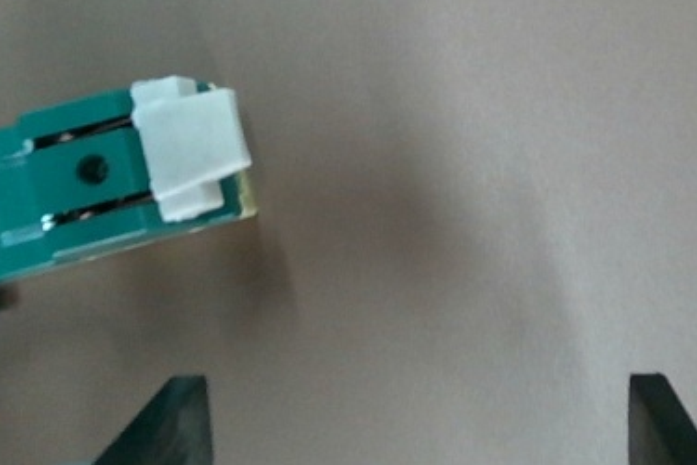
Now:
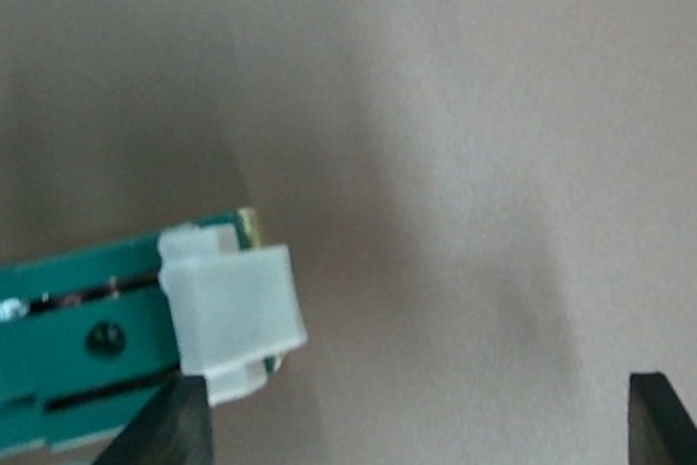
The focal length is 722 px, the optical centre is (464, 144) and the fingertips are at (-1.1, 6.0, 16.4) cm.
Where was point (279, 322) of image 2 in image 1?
[227, 147]
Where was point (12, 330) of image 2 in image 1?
[21, 164]
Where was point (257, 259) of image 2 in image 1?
[209, 98]
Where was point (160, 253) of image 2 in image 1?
[133, 98]
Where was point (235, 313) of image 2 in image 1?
[191, 142]
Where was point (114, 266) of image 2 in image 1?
[98, 111]
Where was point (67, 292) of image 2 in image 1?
[63, 132]
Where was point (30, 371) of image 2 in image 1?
[37, 197]
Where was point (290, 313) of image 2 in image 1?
[236, 141]
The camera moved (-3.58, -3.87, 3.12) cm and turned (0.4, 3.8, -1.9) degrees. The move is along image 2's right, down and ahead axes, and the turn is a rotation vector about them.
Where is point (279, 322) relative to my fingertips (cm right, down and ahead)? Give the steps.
Match in image 1: (227, 147)
Lens distortion: small
Without the rotation = (227, 147) rotated by (-0.4, -3.8, 1.9) degrees = (173, 143)
Shift in y = 143 - 322 = -179 px
Pixels from centre = 143 - 144 = -1 px
Depth = (focal length × move down - pixels from centre × move ahead) / shift = (722 × (-3.87) - (-1) × 3.12) / (-179) = (-2794.14 - (-3.12)) / (-179) = -2791.02 / (-179) = 15.6 cm
Right of the camera = (x - centre x) × depth / focal length = (279 - 464) × 15.6 / 722 = -4.0 cm
Down from the camera = (y - centre y) × depth / focal length = (322 - 144) × 15.6 / 722 = 3.8 cm
From the fingertips = (right, down, depth) - fingertips = (-4.0, 3.8, 15.6) - (-1.1, 6.0, 16.4) = (-2.9, -2.2, -0.8) cm
Would the fingertips close on that exact spot? no
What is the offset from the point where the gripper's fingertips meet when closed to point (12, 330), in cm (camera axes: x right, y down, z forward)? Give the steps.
Match in image 1: (21, 164)
Lens distortion: small
Without the rotation = (21, 164) rotated by (-0.4, -3.8, 1.9) degrees = (-48, 154)
Shift in y = 154 - 330 = -176 px
Pixels from centre = 154 - 144 = 10 px
Depth = (focal length × move down - pixels from centre × move ahead) / shift = (722 × (-3.87) - 10 × 3.12) / (-176) = (-2794.14 - 31.2) / (-176) = -2825.34 / (-176) = 16.1 cm
Right of the camera = (x - centre x) × depth / focal length = (12 - 464) × 16.1 / 722 = -10.1 cm
Down from the camera = (y - centre y) × depth / focal length = (330 - 144) × 16.1 / 722 = 4.1 cm
From the fingertips = (right, down, depth) - fingertips = (-10.1, 4.1, 16.1) - (-1.1, 6.0, 16.4) = (-9.0, -1.9, -0.3) cm
Would the fingertips close on that exact spot? no
